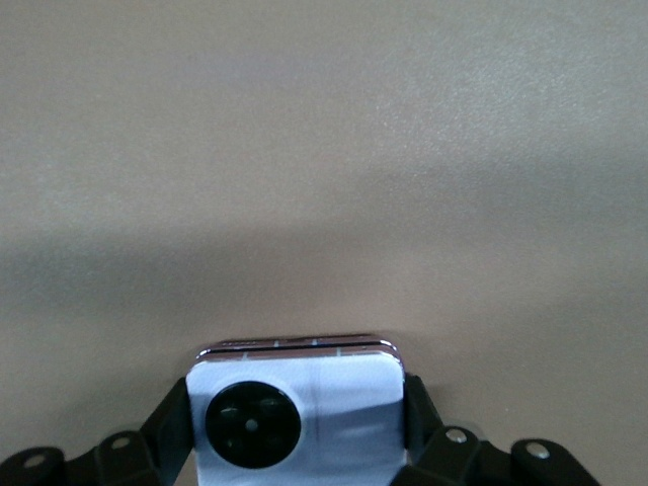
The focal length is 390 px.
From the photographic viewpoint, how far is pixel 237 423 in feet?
0.43

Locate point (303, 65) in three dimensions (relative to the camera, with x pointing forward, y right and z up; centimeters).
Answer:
(13.1, -0.8, 6.0)

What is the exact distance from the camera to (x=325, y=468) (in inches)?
5.33

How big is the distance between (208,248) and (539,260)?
11.9 centimetres

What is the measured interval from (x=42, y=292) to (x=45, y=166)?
4.6cm

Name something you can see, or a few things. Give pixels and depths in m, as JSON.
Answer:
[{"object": "pale lilac phone", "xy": [299, 415], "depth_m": 0.132}]

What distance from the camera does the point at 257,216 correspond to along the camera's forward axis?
0.14 meters

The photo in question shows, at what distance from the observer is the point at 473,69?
13.1 centimetres

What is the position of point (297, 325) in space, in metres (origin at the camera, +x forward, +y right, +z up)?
(0.144, -0.011, -0.030)

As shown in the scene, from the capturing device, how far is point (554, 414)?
0.491 ft

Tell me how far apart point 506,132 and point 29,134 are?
16.5cm

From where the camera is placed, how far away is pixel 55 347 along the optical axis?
0.14m

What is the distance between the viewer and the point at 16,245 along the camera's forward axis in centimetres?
14.0

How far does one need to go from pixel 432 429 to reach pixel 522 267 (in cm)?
6.6

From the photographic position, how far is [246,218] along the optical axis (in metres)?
0.14
